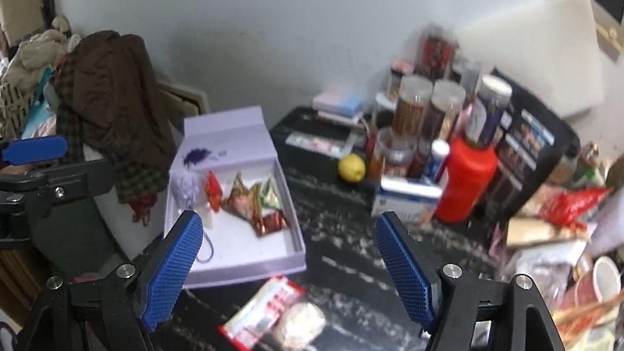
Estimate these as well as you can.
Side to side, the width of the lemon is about 5.6 centimetres.
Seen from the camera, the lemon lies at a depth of 52.6 centimetres.
